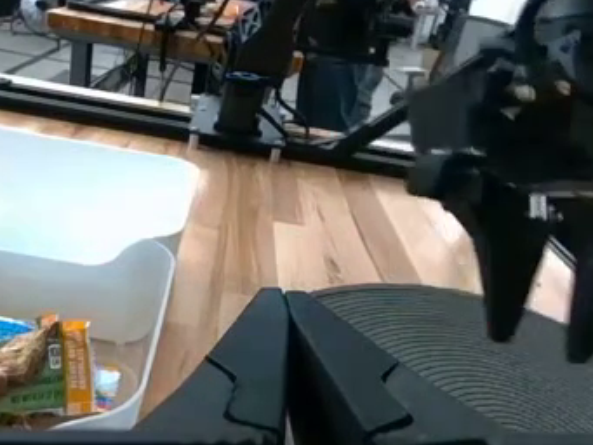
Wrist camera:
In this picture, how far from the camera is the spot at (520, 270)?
31.6 centimeters
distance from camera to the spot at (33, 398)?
23.9 centimeters
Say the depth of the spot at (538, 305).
53.4 centimeters
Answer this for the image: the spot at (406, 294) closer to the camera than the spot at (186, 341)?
Nope
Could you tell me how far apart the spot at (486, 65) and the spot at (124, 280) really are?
21.6 centimeters
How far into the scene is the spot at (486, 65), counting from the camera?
24.7 centimeters
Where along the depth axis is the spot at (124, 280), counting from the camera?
31.6 centimeters
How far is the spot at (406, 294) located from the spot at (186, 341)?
20.6 centimeters
